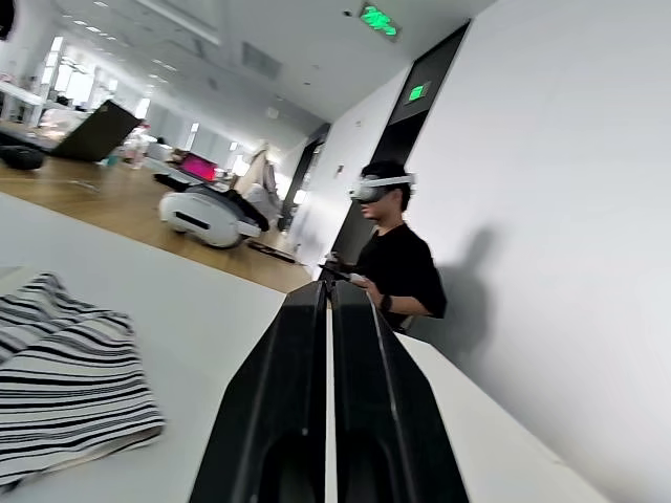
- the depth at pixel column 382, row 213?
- approx. 1.254 metres
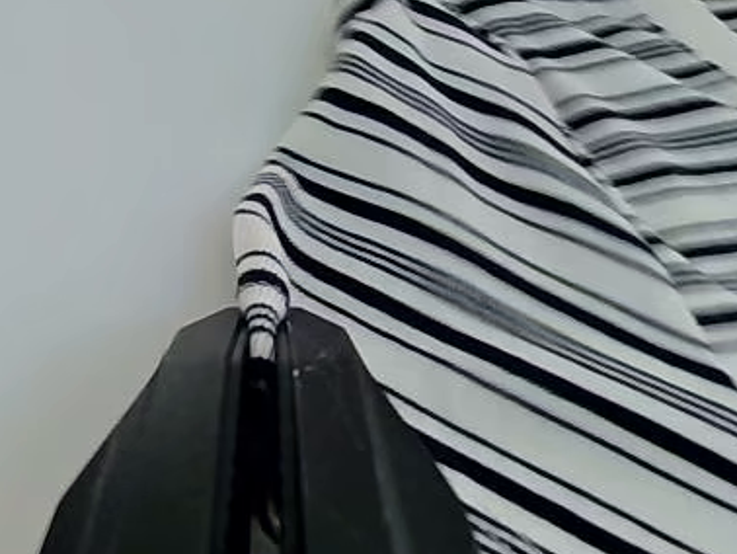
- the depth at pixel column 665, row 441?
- approx. 0.119 metres
